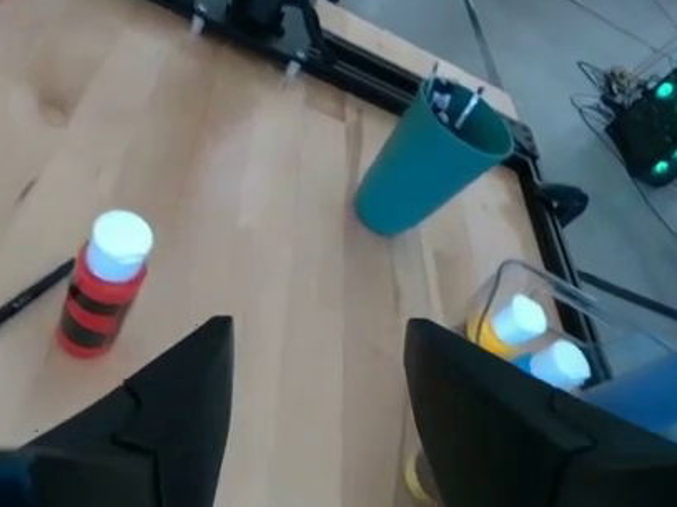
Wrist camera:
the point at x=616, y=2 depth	4980 millimeters
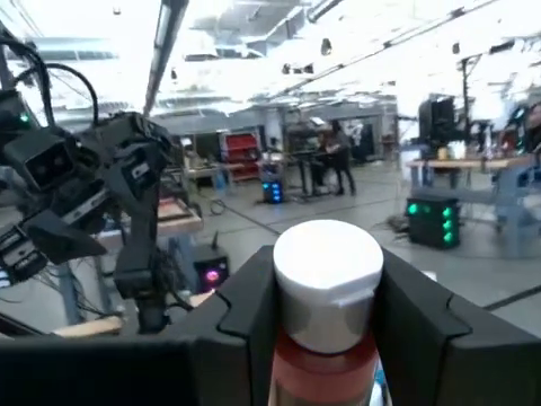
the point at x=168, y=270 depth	685 millimeters
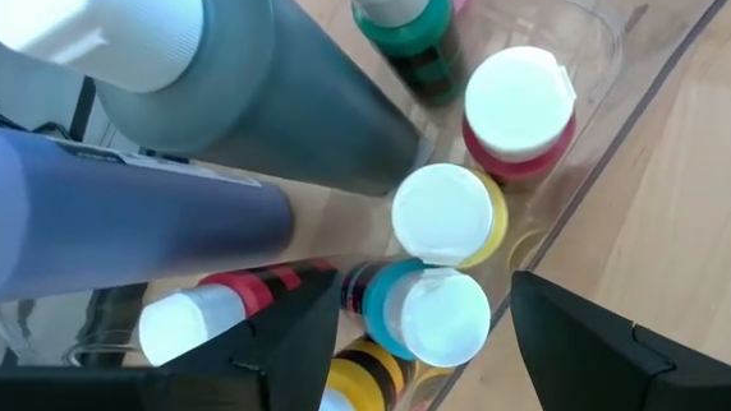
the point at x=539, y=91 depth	100 millimeters
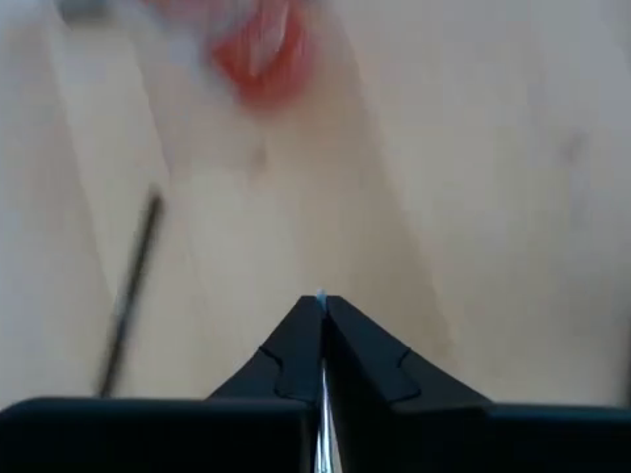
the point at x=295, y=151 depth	175 millimeters
